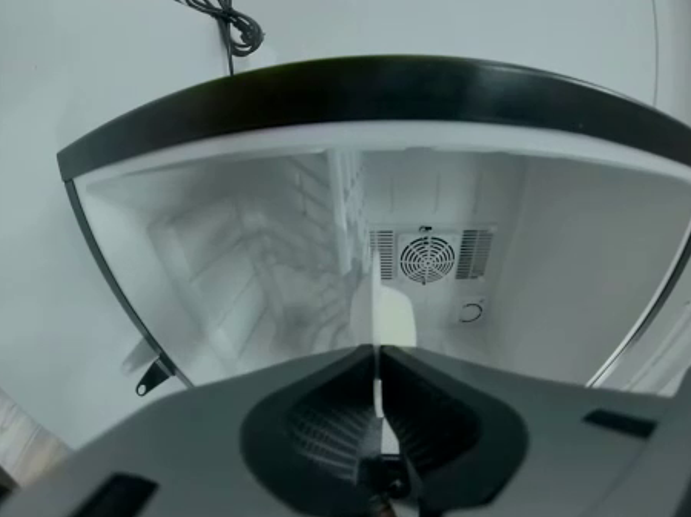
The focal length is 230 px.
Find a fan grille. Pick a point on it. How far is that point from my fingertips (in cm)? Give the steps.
Where the fingertips would meet: pixel (395, 338), depth ≈ 11.0 cm
Fan grille: pixel (427, 258), depth ≈ 32.8 cm
Forward = object depth − fingertip depth = 32.8 − 11.0 = 21.8 cm
Right of the fingertips ≈ 6.2 cm
Down from the fingertips ≈ -1.5 cm
Total distance = √(forward² + right² + down²) = √(21.8² + 6.2² + (-1.5)²) = 22.7 cm
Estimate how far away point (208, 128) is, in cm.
6.9
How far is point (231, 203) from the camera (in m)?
0.252
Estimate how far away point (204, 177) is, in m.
0.205
